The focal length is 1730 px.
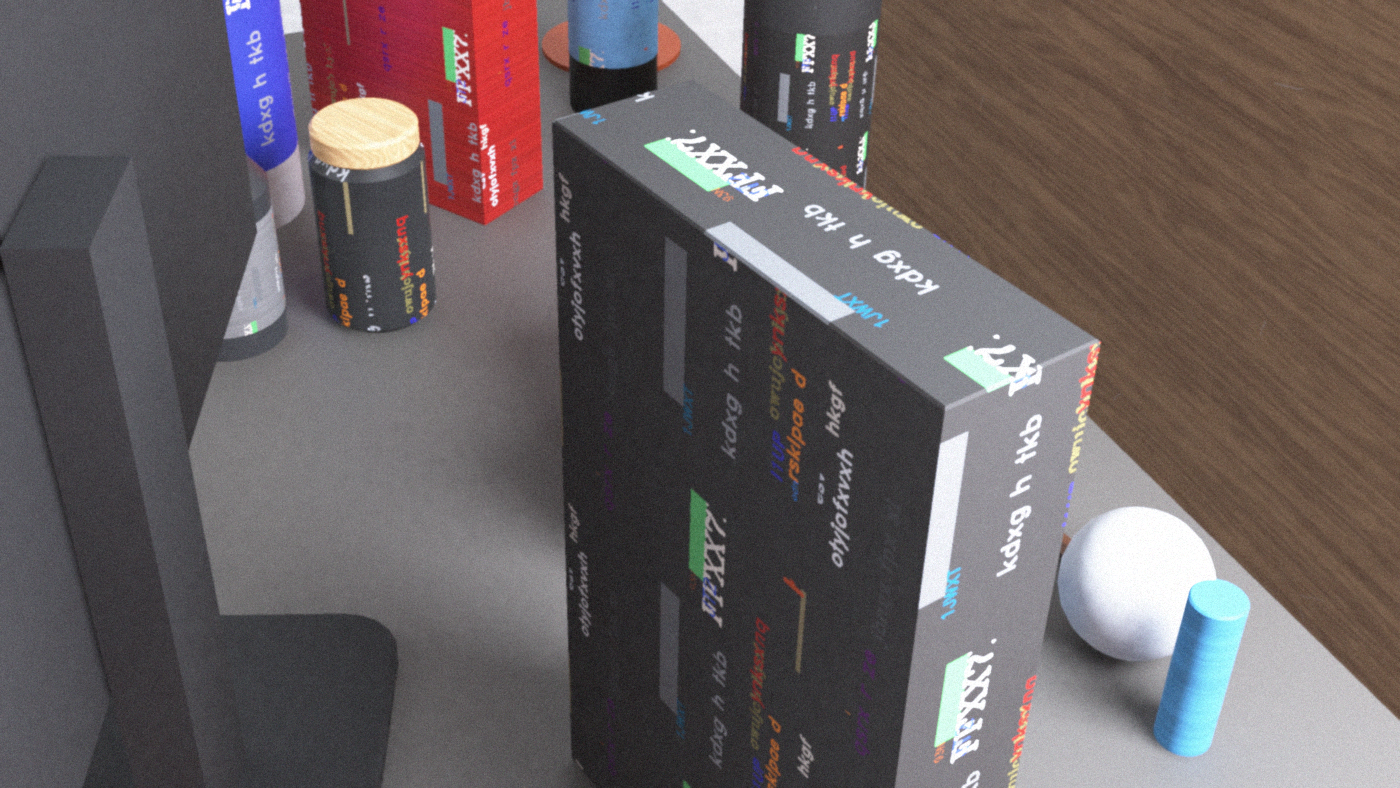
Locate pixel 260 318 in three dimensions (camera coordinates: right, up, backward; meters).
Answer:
(-0.235, 0.040, -0.925)

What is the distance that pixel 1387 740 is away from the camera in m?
0.727

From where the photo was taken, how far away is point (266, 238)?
35.77 inches

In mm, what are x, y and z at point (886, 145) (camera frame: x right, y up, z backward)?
(162, 216, -1506)

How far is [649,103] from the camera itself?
548 mm

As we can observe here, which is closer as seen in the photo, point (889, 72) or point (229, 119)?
point (229, 119)

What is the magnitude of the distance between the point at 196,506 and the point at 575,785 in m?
0.193

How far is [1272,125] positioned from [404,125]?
0.521m

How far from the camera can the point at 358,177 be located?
2.930ft

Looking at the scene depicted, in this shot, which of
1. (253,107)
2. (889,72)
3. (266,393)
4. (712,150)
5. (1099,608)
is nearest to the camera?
(712,150)

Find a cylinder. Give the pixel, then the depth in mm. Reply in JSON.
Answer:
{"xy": [1200, 666], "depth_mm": 687}

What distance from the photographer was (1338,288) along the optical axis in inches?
40.33

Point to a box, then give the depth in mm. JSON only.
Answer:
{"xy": [795, 467], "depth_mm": 486}

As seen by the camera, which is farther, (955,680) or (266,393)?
(266,393)

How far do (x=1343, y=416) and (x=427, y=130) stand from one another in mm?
579

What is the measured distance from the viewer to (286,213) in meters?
1.045

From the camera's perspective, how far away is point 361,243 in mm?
914

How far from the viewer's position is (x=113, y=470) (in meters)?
0.538

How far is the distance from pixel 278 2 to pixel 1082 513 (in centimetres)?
53.3
